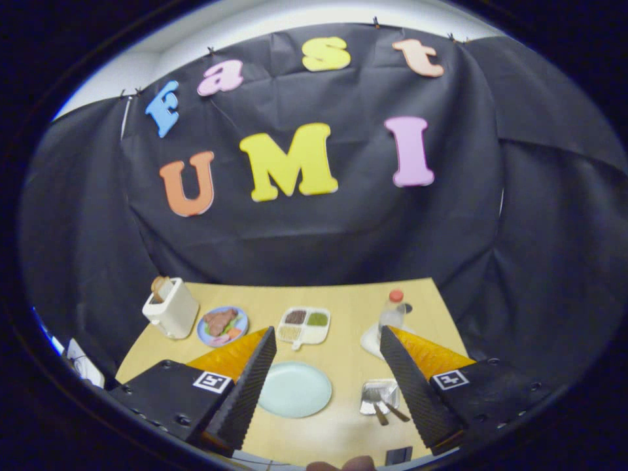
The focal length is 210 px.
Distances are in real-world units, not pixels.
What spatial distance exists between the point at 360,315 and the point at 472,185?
72.6cm

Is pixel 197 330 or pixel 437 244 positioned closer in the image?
pixel 197 330

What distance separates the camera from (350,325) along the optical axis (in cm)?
57.7

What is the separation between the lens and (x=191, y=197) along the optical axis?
803mm

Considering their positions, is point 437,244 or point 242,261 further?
point 242,261

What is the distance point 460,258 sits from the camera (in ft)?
2.578

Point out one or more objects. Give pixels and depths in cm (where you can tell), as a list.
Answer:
- divided tray (304,324): 59.3 cm
- bottle (391,314): 39.4 cm
- wire cutlery holder (379,397)
- pale wooden table (340,424)
- pale green plate (295,388): 37.2 cm
- food plate (222,324): 59.0 cm

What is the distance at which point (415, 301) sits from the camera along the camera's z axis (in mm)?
611

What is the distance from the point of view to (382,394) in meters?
0.300

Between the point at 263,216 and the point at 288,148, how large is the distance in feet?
1.032

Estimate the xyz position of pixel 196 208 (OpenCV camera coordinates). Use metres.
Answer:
(-0.522, -0.138, 0.822)

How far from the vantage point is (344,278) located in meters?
0.899

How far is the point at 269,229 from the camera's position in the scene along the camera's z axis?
2.736 ft

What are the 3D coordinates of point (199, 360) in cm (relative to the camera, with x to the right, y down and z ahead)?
(-6.3, 7.5, 7.9)

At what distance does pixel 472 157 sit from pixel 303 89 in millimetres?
716

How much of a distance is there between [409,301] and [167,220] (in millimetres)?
1119

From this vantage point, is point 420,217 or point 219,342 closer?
point 219,342

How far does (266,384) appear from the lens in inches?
15.22
